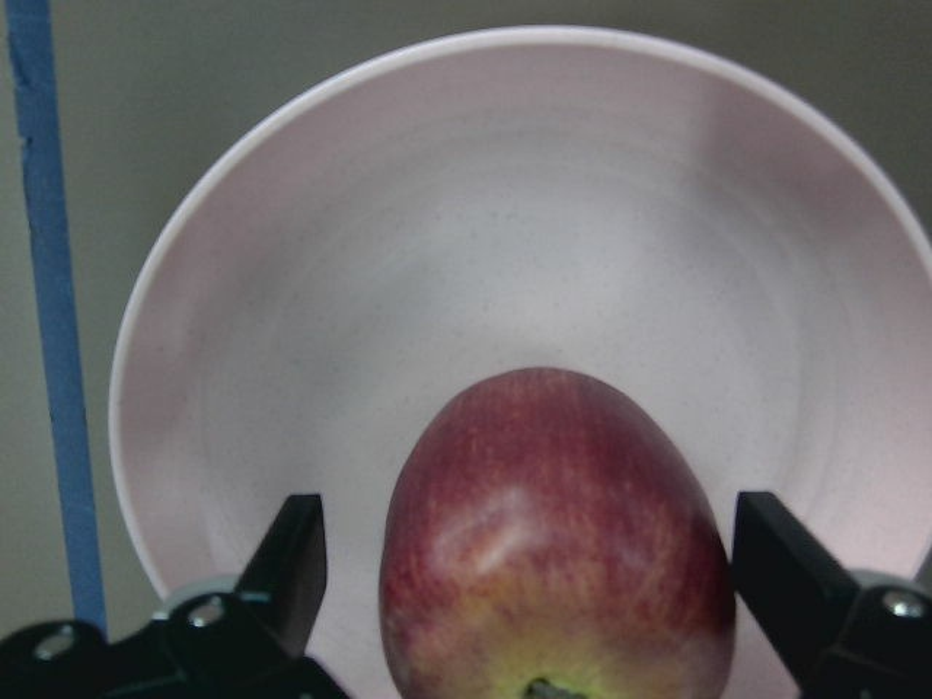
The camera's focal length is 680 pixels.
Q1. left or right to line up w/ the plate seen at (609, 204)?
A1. Right for the plate seen at (609, 204).

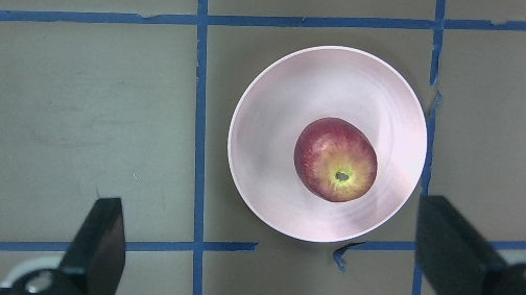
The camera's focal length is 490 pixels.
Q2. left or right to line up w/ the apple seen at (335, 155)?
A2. Right for the apple seen at (335, 155).

